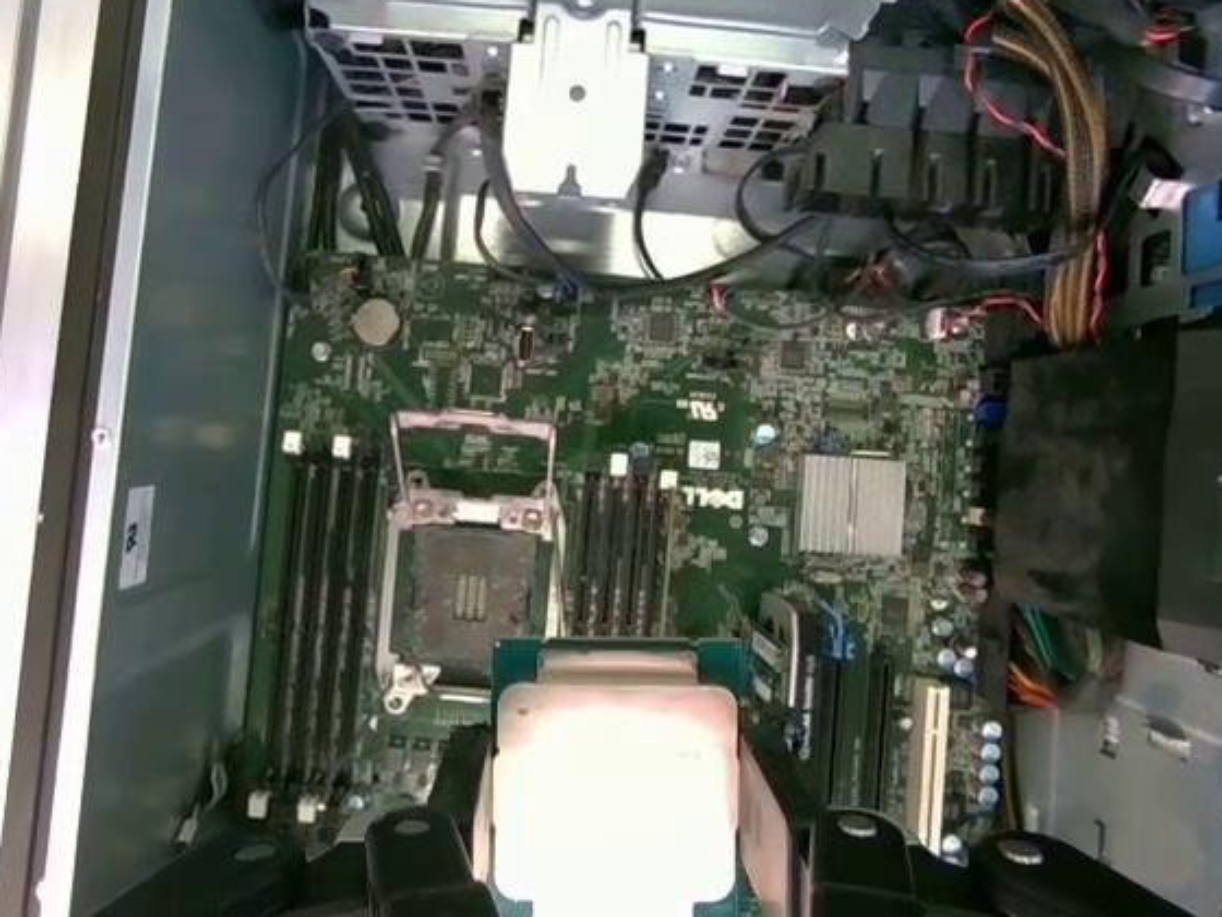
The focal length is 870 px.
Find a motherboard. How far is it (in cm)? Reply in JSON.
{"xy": [513, 459], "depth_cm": 37.3}
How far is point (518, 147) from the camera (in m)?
0.30
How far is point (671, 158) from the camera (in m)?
0.40
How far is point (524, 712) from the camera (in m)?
0.15
